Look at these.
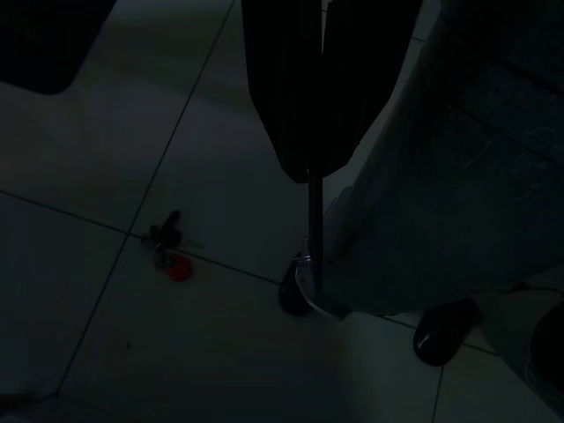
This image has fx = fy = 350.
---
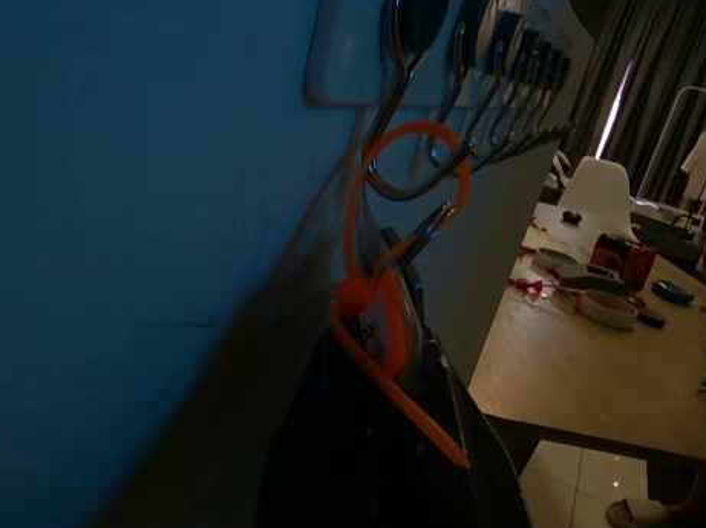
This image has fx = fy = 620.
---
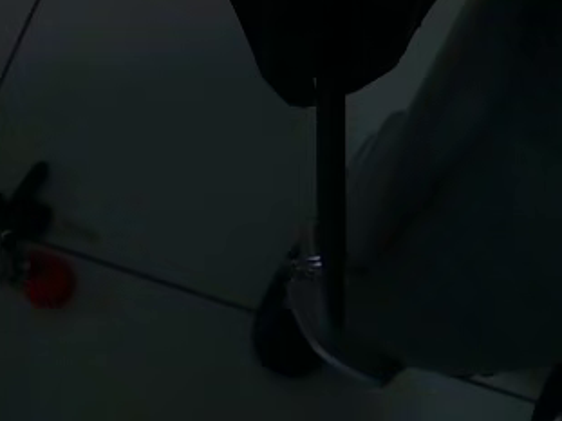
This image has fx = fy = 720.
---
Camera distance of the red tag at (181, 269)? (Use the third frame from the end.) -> 559 mm
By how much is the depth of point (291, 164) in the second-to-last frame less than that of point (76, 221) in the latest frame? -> 492 mm
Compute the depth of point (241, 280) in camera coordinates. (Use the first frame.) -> 577 mm
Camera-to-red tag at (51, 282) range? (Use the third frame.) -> 555 mm
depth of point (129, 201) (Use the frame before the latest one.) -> 66 mm
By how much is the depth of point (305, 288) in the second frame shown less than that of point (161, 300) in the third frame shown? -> 463 mm
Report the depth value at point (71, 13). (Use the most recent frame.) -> 633 mm
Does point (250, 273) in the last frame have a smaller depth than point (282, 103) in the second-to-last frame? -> no
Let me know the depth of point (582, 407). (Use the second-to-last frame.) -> 696 mm
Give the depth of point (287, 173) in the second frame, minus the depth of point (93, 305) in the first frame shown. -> -462 mm
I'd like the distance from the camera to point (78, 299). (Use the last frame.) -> 572 mm
